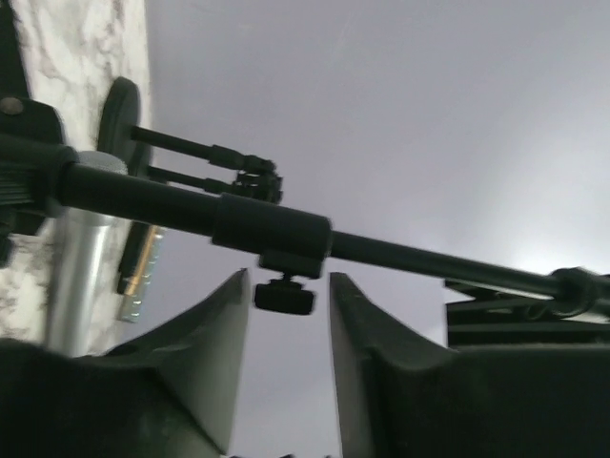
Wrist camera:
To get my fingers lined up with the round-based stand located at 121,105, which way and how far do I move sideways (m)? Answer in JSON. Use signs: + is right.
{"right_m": -0.182}
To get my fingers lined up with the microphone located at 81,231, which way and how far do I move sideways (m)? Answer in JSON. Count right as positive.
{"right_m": -0.182}
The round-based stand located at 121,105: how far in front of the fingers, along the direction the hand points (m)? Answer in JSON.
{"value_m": 0.258}
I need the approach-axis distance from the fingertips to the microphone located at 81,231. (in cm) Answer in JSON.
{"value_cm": 11.8}
